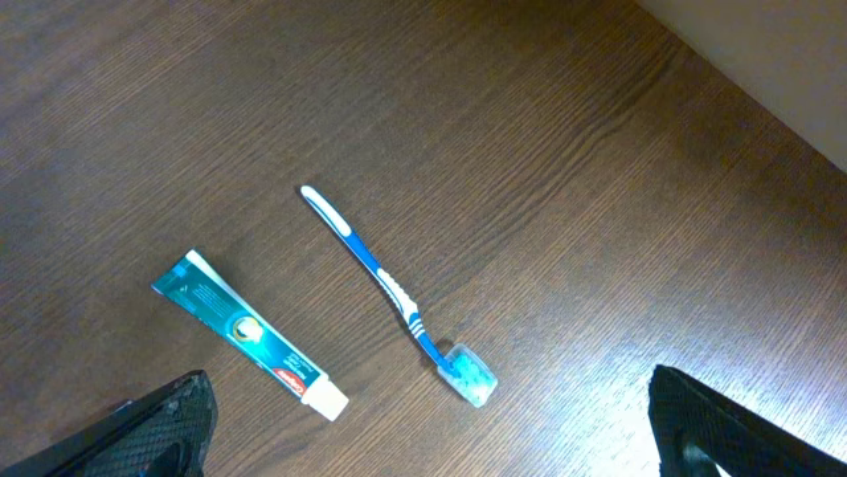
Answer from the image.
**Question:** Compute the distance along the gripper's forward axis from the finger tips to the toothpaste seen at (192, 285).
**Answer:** ~16.7 cm

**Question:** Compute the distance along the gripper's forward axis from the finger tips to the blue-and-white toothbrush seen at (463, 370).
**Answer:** ~14.2 cm

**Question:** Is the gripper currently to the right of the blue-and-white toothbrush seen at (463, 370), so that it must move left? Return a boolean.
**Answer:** false

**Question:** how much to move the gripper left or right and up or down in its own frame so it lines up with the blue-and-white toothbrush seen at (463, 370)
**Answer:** 2.7 cm to the right, 11.9 cm down

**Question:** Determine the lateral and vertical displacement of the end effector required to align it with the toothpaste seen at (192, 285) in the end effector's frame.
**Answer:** 14.9 cm to the left, 7.3 cm down

